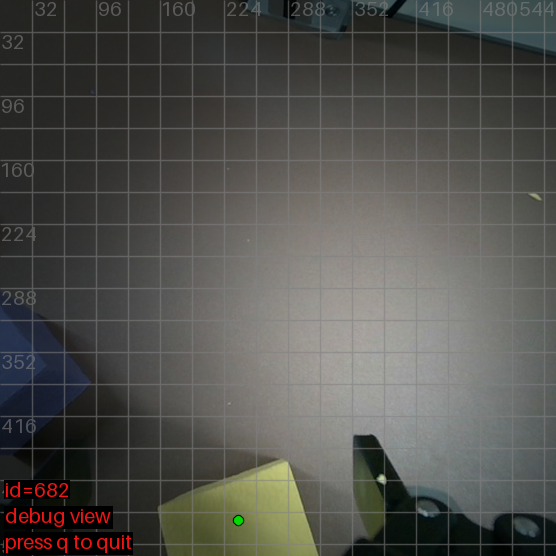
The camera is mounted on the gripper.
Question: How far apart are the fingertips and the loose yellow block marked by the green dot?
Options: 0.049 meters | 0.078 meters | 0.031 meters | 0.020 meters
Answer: 0.049 meters

